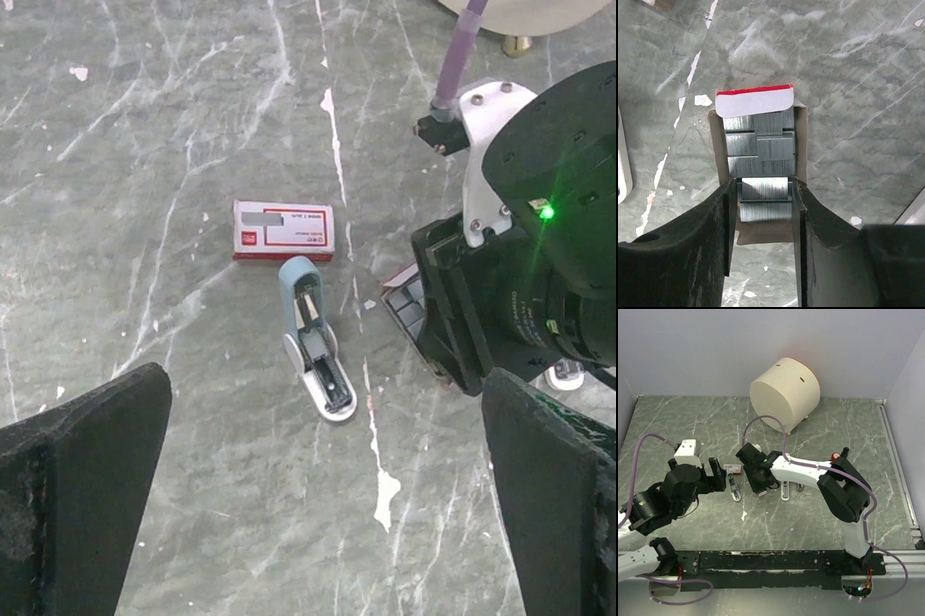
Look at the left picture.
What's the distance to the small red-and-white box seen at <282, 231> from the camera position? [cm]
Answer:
around 37.6 cm
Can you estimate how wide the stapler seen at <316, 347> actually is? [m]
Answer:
around 0.033 m
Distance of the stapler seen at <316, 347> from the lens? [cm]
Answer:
around 35.9 cm
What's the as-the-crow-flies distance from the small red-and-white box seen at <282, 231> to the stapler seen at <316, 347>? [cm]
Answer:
around 8.2 cm
